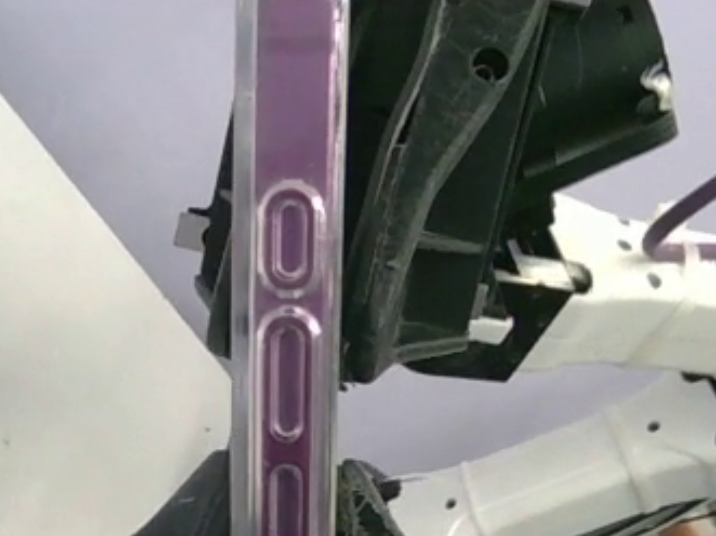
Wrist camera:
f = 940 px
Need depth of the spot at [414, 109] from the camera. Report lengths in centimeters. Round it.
19 centimeters, roughly.
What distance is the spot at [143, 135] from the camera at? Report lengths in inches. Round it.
Around 30 inches.
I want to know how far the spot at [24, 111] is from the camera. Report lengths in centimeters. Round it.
Roughly 76 centimeters.
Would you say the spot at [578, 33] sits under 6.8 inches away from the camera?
no
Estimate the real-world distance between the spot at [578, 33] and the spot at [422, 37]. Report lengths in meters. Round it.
That's roughly 0.10 meters.
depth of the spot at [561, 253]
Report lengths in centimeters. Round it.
Somewhere near 36 centimeters.
